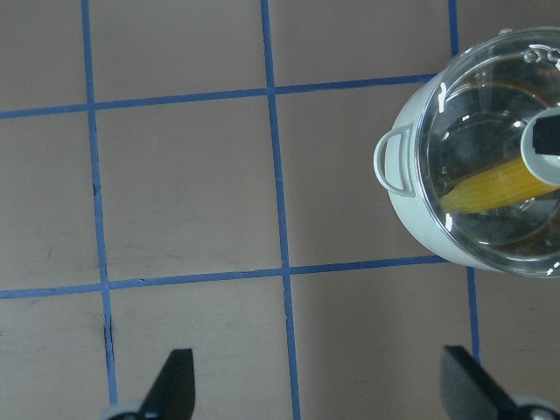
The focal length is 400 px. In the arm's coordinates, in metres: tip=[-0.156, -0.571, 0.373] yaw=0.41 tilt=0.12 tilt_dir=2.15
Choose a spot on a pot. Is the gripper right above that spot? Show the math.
Pot: at (403, 211)
Going straight down, the gripper lands at: (298, 258)
Gap right in the image ~ 0.121 m
Gap up in the image ~ 0.060 m
Image right, in the arm's axes = (cos(yaw), sin(yaw)) = (cos(0.41), sin(0.41)) = (0.917, 0.399)
Image up, in the arm's axes = (-sin(yaw), cos(yaw)) = (-0.399, 0.917)
Move = gap right * image right + gap up * image up = 0.121 * (0.917, 0.399) + 0.060 * (-0.399, 0.917) = (0.087, 0.103) m
New position = tip + move = (-0.156, -0.571) + (0.087, 0.103) = (-0.069, -0.468) m
Length of the move = sqrt(0.087**2 + 0.103**2) = 0.135 m
Lined up (within 0.02 m)? 0.135 >= 0.02, so no
